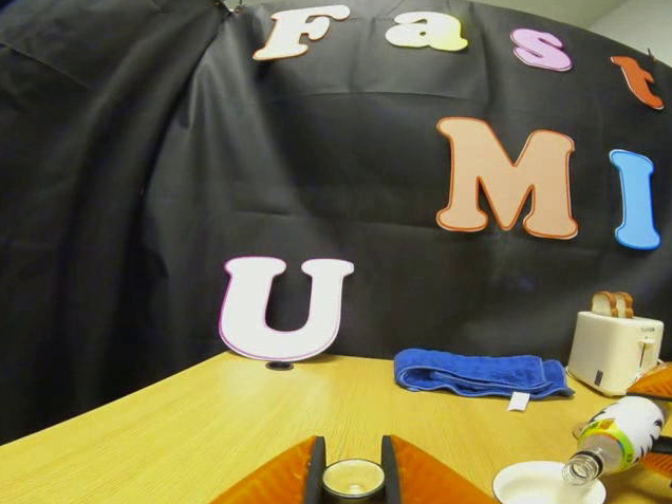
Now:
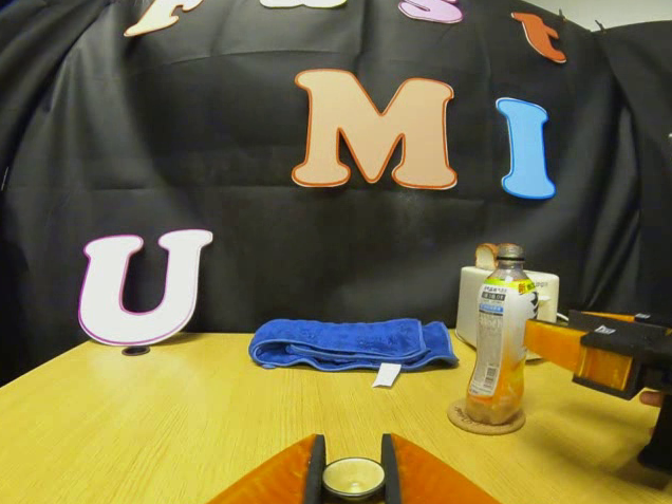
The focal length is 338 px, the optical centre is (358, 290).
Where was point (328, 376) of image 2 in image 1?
[467, 401]
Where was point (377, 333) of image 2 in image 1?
[504, 366]
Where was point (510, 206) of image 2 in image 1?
[622, 256]
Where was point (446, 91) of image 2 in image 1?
[568, 143]
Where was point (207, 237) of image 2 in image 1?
[349, 267]
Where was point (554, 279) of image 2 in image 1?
[659, 325]
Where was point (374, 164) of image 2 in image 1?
[508, 212]
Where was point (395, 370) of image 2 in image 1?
[525, 398]
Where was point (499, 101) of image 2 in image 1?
[612, 153]
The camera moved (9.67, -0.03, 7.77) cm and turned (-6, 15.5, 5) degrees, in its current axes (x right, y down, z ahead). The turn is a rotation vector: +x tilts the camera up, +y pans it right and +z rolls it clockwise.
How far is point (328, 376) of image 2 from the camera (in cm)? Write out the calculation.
In image 1: (467, 401)
Lens distortion: too large to triangulate
Depth by eye ≈ 49.6 cm
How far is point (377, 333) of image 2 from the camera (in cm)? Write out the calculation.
In image 1: (504, 366)
Lens distortion: too large to triangulate
Depth by eye ≈ 63.8 cm
